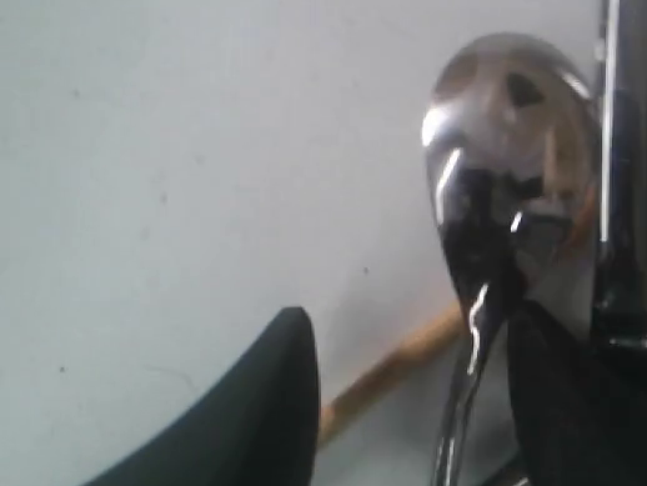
1. Reading the image from its top edge downward, does the wooden chopstick located at [400, 366] come before the knife located at [625, 135]? Return JSON.
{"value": "no"}
2. From the camera's view, would pushing the wooden chopstick located at [400, 366] on its left side make it slide toward the knife located at [625, 135]? Return JSON.
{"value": "yes"}
3. If the photo were read like a map with north at the top, which of the knife located at [625, 135] or the wooden chopstick located at [400, 366] would be further south? Return JSON.
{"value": "the wooden chopstick"}
4. To swap the knife located at [625, 135] and the wooden chopstick located at [400, 366], which way should someone at the camera slide the wooden chopstick located at [400, 366], right or left? Return JSON.
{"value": "right"}
